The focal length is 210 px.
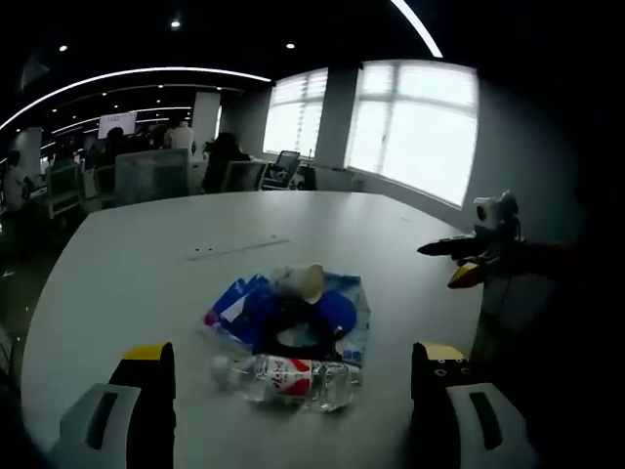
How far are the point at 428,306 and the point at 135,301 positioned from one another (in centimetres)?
60.9

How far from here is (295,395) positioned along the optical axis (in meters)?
0.188

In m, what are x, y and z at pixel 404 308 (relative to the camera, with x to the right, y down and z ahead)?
(0.205, 0.125, 0.375)

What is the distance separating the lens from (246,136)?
4.475m

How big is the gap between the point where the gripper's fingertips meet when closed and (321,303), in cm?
24.5

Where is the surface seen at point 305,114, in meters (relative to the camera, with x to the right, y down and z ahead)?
(0.005, -2.248, 2.994)

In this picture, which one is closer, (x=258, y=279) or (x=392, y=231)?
(x=258, y=279)

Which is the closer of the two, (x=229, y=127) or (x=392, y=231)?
(x=392, y=231)

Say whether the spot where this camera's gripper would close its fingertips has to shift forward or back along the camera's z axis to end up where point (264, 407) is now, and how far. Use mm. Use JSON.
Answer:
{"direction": "forward", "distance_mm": 67}

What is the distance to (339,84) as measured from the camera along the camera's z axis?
7.500 feet

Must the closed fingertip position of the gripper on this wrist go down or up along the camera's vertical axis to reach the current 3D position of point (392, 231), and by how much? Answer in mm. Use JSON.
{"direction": "up", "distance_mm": 112}

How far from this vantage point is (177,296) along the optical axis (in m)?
0.330

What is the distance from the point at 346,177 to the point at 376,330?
2.340 m

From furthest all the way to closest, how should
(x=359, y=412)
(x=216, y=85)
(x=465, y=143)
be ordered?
(x=216, y=85)
(x=465, y=143)
(x=359, y=412)

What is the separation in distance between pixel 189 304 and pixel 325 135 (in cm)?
305.5

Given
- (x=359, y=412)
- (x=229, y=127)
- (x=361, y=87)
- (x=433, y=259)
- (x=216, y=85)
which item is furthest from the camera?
(x=229, y=127)

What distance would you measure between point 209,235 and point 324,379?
1.605 ft

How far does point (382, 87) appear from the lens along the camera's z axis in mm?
1878

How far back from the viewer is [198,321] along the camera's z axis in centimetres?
29.3

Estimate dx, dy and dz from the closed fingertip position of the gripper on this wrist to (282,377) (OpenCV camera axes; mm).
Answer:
(-22, 91, 67)

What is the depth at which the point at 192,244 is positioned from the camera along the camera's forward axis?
496 millimetres

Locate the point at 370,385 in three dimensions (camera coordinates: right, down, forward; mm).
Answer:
(91, 192, 230)

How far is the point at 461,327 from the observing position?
0.324m

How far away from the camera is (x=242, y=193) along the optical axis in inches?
37.17

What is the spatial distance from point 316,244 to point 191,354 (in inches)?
16.45

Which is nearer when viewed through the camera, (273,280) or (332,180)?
(273,280)

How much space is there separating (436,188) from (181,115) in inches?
229.53
